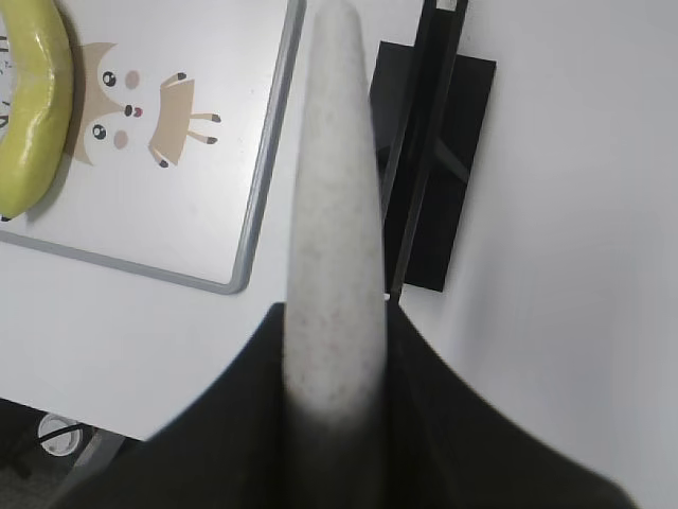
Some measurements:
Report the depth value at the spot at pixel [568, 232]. I'd estimate 34.0 centimeters.
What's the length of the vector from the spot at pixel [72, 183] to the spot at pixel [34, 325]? The distance is about 11.0 centimeters.
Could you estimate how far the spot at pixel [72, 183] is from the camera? Somewhere near 37.6 centimeters.
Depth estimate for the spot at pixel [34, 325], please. Roughly 39.0 centimeters from the viewpoint.
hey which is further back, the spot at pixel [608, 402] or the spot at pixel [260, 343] It's the spot at pixel [608, 402].
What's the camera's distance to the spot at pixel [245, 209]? It's 36.1 centimeters away.
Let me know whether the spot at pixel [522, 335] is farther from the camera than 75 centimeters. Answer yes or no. no
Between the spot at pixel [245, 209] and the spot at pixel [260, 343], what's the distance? I get 26.8 centimeters.
